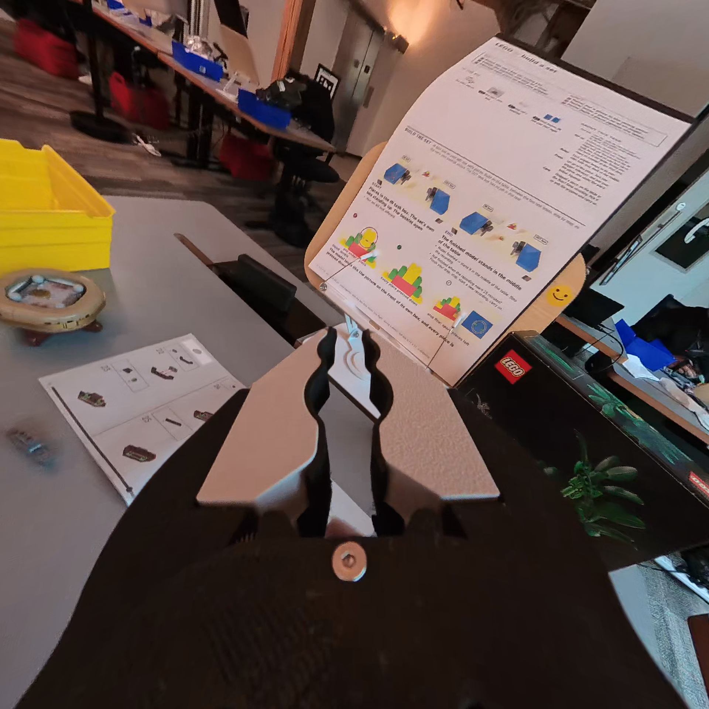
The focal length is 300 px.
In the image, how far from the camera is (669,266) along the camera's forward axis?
3.09m

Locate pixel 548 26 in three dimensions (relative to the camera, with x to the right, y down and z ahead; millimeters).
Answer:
(3199, -5415, 4903)

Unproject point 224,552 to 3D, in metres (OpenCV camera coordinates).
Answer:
(-0.022, 0.034, 0.051)

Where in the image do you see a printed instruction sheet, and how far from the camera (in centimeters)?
(479,215), 37.1 centimeters

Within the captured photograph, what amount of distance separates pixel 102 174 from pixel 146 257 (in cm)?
227.9

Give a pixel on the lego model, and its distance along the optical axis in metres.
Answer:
(51, 299), 0.357 metres

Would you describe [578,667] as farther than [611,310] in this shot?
No

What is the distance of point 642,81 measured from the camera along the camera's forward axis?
284.9 cm

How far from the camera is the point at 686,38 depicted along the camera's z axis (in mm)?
2628

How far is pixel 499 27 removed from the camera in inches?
195.91

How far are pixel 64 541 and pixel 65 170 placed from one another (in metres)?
0.55

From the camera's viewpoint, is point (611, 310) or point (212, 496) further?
point (611, 310)

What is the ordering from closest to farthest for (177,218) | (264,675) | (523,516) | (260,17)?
(264,675)
(523,516)
(177,218)
(260,17)

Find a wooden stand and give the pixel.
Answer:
(540, 311)

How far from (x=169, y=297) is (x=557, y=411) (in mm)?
563

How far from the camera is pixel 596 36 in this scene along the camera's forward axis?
2960 millimetres

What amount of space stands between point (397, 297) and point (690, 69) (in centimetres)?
435.4

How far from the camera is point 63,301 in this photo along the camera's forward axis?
363 mm

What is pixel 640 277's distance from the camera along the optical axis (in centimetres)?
320.8

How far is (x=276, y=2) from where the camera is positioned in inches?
161.44

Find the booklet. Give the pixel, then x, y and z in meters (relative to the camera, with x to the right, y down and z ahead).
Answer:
(138, 403), at (-0.260, 0.058, 0.357)

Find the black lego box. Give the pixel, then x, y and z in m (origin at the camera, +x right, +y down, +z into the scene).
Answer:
(568, 441), at (0.183, 0.075, 0.255)

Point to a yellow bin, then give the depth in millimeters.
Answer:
(50, 215), 384 millimeters
